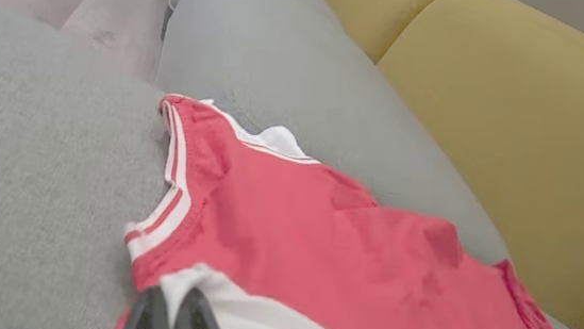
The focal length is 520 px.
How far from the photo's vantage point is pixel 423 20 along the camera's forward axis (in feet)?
5.539

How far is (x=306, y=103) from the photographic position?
760mm

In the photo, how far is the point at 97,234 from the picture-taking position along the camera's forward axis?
0.232 m

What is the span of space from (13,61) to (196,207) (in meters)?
0.158

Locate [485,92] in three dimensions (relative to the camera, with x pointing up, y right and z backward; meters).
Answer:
(0.146, 0.402, -1.275)

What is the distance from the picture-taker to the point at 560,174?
984mm

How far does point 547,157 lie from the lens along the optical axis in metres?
1.028

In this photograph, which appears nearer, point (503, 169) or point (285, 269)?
point (285, 269)

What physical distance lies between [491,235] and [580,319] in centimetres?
17.0

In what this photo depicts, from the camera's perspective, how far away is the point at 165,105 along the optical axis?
1.197 ft

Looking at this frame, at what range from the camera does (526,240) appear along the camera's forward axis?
3.132ft

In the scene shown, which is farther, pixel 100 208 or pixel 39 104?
pixel 39 104

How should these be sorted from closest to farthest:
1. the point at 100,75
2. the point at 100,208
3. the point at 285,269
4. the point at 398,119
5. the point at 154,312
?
the point at 154,312 < the point at 100,208 < the point at 285,269 < the point at 100,75 < the point at 398,119

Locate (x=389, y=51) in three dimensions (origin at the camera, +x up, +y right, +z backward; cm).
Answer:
(33.2, 28.1, -177.4)

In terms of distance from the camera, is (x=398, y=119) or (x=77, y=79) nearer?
(x=77, y=79)

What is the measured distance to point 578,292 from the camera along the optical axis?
839mm

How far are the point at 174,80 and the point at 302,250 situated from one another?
63.6 cm

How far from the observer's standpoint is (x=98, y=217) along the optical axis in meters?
0.242

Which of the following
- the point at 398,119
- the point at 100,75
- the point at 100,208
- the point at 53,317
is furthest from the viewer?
the point at 398,119

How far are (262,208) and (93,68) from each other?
0.176 m

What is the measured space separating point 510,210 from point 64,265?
0.940 meters

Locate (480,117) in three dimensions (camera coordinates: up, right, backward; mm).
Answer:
(90, 384, -1239)

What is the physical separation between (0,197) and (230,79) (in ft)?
1.761
